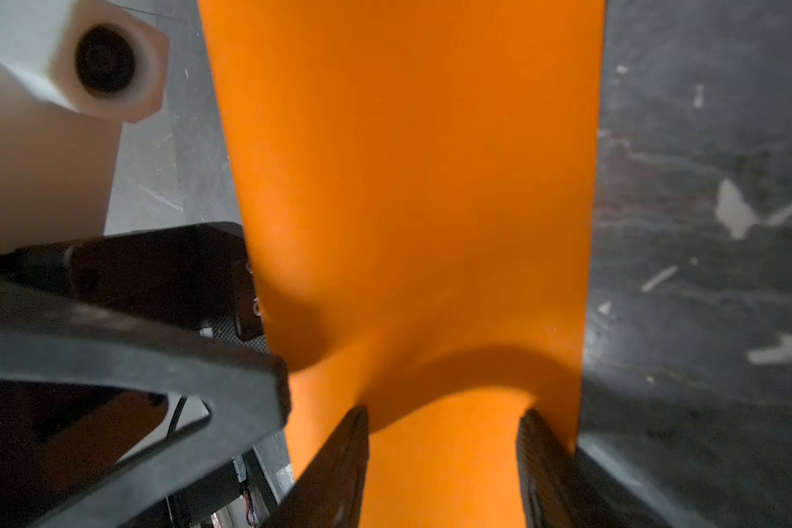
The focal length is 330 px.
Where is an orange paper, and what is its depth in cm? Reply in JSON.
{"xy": [410, 99], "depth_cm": 7.3}
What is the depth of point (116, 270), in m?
0.111
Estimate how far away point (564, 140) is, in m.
0.071
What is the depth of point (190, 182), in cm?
40.2
